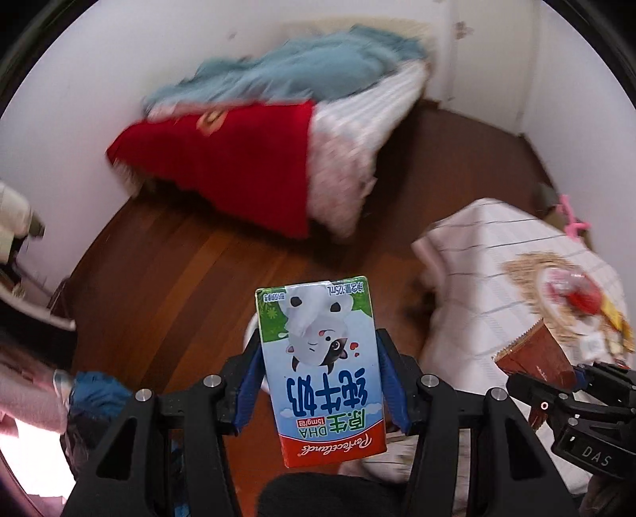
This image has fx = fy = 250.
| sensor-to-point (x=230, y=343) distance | 73 cm |
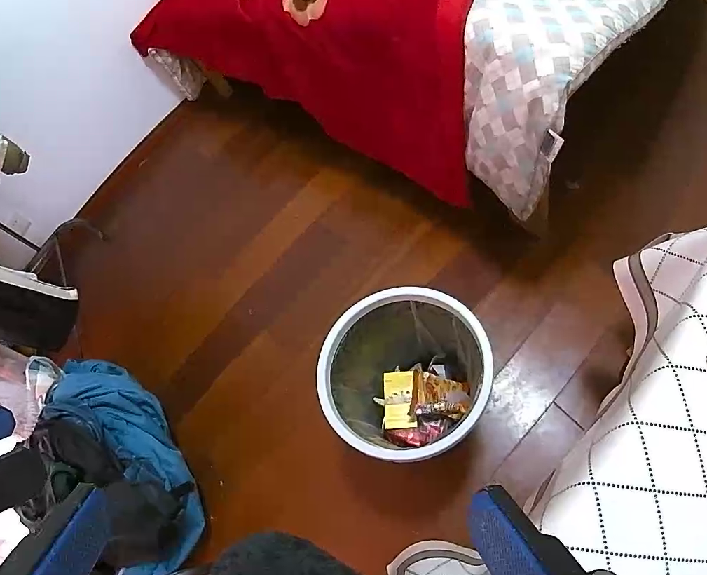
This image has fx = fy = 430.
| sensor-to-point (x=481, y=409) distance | 51 cm |
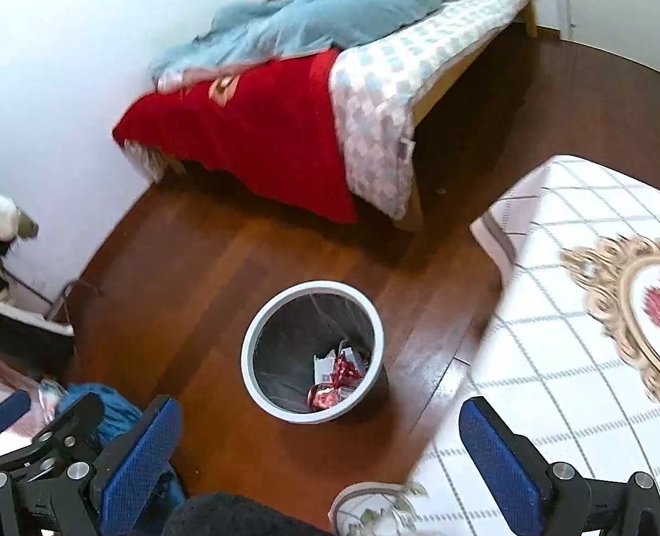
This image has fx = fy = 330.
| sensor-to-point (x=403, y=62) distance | 57 cm |
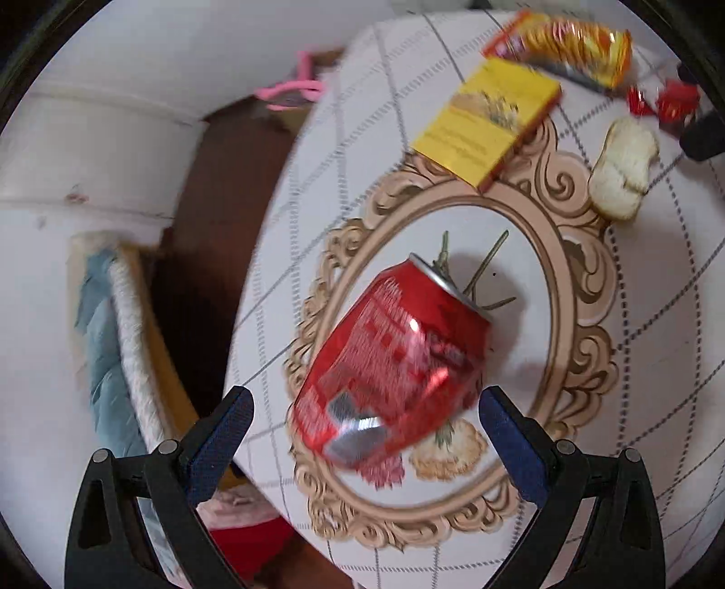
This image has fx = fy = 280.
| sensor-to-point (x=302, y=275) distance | 20 cm |
